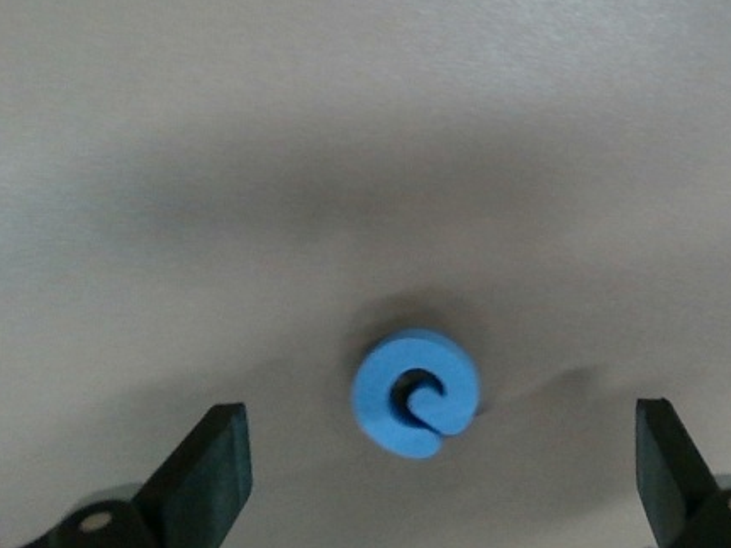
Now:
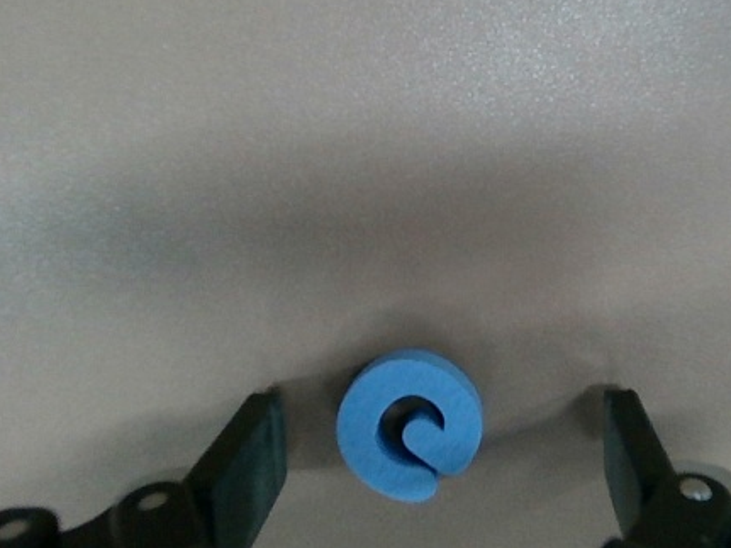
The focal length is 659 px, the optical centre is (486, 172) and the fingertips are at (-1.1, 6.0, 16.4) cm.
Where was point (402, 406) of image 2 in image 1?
[409, 377]
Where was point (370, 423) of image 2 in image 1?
[380, 392]
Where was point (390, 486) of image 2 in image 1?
[399, 445]
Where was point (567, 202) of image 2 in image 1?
[563, 174]
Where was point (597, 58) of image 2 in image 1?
[590, 33]
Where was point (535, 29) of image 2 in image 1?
[529, 8]
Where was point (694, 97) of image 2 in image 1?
[686, 67]
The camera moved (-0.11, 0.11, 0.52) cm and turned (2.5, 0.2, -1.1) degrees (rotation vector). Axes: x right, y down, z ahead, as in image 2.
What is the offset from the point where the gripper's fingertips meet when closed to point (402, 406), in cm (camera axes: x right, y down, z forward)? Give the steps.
Same point in image 1: (409, 377)
Lens distortion: small
With the camera's turn undone = (409, 377) rotated by (-2.5, -0.2, 1.1) degrees = (401, 408)
Disparity in y = 408 − 406 = 2 px, too small to triangulate
Depth by eye ≈ 15.0 cm
Right of the camera = (x − centre x) × depth ÷ focal length = (402 − 486) × 15.0 ÷ 659 = -1.9 cm
Down from the camera = (y − centre y) × depth ÷ focal length = (406 − 172) × 15.0 ÷ 659 = 5.3 cm
From the fingertips = (right, down, depth) − fingertips = (-1.9, 5.3, 15.0) − (-1.1, 6.0, 16.4) = (-0.8, -0.7, -1.4) cm
Between the fingers? yes
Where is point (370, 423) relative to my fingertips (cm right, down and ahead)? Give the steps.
Same point in image 1: (380, 392)
Lens distortion: small
With the camera's turn undone = (380, 392) rotated by (-2.5, -0.2, 1.1) degrees = (371, 422)
Disparity in x = 371 − 370 = 1 px, too small to triangulate
Depth by eye ≈ 14.5 cm
Right of the camera = (x − centre x) × depth ÷ focal length = (370 − 486) × 14.5 ÷ 659 = -2.6 cm
Down from the camera = (y − centre y) × depth ÷ focal length = (423 − 172) × 14.5 ÷ 659 = 5.5 cm
From the fingertips = (right, down, depth) − fingertips = (-2.6, 5.5, 14.5) − (-1.1, 6.0, 16.4) = (-1.5, -0.5, -1.9) cm
Between the fingers? yes
